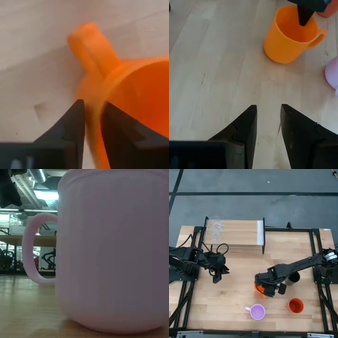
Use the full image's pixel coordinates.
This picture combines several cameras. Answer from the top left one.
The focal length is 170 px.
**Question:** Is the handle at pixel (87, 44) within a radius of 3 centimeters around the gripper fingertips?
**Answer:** no

